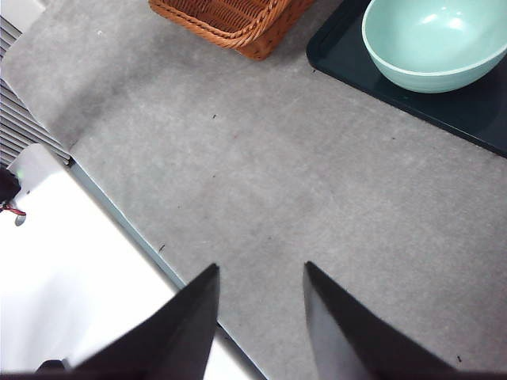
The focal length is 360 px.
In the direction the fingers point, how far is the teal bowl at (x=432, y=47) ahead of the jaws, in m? 0.26 m
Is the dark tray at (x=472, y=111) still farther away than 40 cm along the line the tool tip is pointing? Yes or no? no
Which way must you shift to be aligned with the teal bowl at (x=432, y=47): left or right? right
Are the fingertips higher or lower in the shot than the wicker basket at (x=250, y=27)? lower
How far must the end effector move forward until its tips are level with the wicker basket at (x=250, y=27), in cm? 28 cm
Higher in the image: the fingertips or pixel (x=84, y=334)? the fingertips
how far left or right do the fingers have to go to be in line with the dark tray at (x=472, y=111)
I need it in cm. right: 18 cm
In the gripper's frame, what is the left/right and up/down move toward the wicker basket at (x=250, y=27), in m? left: 0.01 m and up: 0.09 m
